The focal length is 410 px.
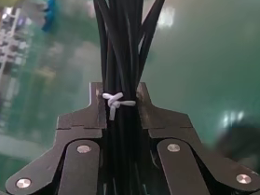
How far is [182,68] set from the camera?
1.037m

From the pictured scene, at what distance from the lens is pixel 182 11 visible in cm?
110.9

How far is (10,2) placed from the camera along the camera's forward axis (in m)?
2.791

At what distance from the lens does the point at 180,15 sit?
1.116 metres

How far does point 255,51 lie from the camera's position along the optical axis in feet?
2.733

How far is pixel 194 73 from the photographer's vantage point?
985mm

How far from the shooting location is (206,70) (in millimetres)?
950

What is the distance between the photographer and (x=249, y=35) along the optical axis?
2.823 ft

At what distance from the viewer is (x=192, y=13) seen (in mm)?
1071
